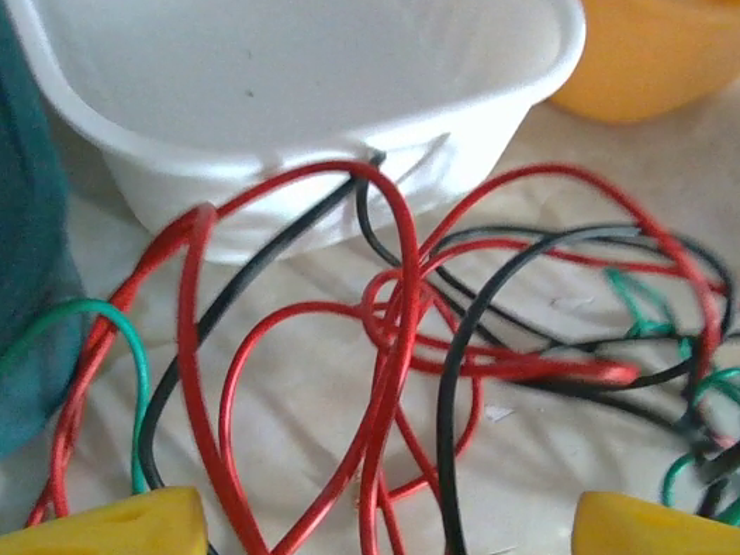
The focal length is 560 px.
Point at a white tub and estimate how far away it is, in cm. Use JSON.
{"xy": [211, 82], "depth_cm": 22.2}
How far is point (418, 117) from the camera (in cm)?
14.1
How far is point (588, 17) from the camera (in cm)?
20.2
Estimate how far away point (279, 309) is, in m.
0.18
